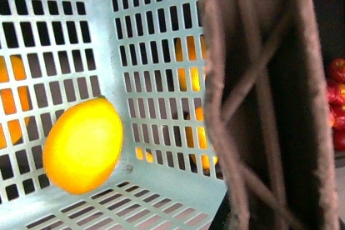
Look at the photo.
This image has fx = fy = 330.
Input: open gripper how much for the roundish yellow lemon near (x=82, y=145)? Tell me briefly.
Output: Looks like 0.065m.
Input: From where this photo was taken, how far away is the roundish yellow lemon near (x=82, y=145)? Tell me briefly.
Output: 0.278m, roughly.
